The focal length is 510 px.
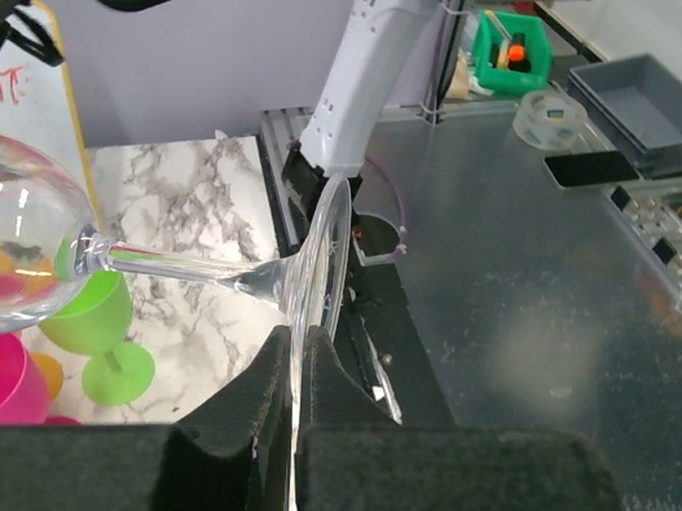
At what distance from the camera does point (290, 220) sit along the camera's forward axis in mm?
711

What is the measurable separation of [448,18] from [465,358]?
513 mm

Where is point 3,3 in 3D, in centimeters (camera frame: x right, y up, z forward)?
(-14.0, 10.4, 20.8)

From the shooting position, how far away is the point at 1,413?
338 millimetres

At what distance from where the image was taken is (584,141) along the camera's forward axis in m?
0.886

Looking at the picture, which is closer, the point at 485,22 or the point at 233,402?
the point at 233,402

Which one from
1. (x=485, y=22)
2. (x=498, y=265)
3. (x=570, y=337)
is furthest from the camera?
(x=485, y=22)

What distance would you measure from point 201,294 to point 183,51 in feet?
1.265

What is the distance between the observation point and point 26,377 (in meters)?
0.354

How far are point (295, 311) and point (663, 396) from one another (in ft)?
1.965

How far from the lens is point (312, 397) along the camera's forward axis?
9.1 cm

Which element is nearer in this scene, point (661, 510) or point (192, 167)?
point (661, 510)

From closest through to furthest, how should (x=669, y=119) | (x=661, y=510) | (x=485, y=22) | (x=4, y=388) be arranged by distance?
(x=4, y=388) → (x=661, y=510) → (x=485, y=22) → (x=669, y=119)

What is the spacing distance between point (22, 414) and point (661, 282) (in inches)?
29.93

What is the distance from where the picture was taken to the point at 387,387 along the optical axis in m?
0.554

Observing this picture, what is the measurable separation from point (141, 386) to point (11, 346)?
0.167 meters

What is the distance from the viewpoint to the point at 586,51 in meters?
2.869

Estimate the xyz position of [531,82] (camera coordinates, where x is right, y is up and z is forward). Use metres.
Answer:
(0.347, 0.316, 0.944)

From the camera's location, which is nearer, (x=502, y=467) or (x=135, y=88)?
(x=502, y=467)

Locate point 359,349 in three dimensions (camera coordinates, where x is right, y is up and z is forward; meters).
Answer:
(0.021, -0.109, 0.583)

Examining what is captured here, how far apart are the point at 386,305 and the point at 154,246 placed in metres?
0.311

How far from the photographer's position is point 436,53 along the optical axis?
0.826 metres

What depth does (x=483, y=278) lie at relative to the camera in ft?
2.207
